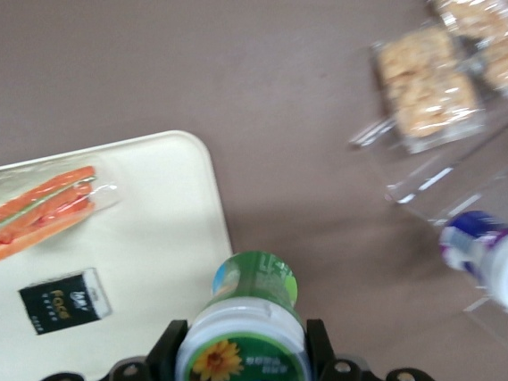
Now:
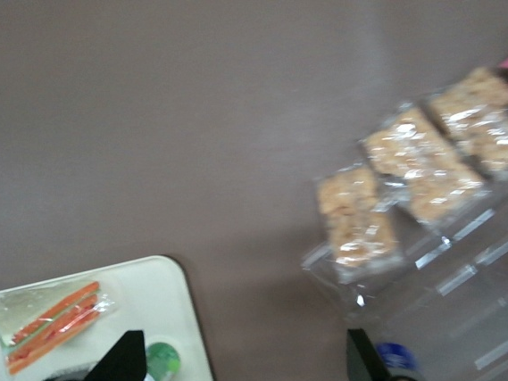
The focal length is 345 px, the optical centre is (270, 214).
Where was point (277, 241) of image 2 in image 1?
[323, 118]
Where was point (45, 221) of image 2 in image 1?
[16, 85]
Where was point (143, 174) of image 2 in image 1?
[158, 27]
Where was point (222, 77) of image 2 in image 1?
out of view
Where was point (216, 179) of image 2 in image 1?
[254, 39]
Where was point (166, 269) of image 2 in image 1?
[185, 150]
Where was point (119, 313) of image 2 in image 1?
[120, 207]
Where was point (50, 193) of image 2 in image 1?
[23, 46]
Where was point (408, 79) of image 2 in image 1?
out of view
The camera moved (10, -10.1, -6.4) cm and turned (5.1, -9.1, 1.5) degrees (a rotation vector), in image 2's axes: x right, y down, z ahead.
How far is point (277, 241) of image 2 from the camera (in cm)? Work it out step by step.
In image 1: (323, 118)
Lens distortion: small
With the camera's turn undone = (323, 118) rotated by (-5.1, 9.1, -1.5) degrees = (377, 145)
Parallax in x = 377 - 277 = 100 px
Pixels from centre = 377 - 270 = 107 px
Depth = (focal length * move right - pixels from centre * move ahead) / parallax = (345 * 10 - 107 * (-6.4)) / 100 = (3450 - (-684.8)) / 100 = 4134.8 / 100 = 41.3 cm
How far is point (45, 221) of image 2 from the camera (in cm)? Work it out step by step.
In image 1: (16, 85)
Lens distortion: small
With the camera's turn undone = (16, 85) rotated by (-5.1, 9.1, -1.5) degrees = (95, 134)
Parallax in y = 134 - 221 = -87 px
Pixels from centre = 134 - 214 = -80 px
Depth = (focal length * move down - pixels from centre * move ahead) / parallax = (345 * (-10.1) - (-80) * (-6.4)) / (-87) = (-3484.5 - 512) / (-87) = -3996.5 / (-87) = 45.9 cm
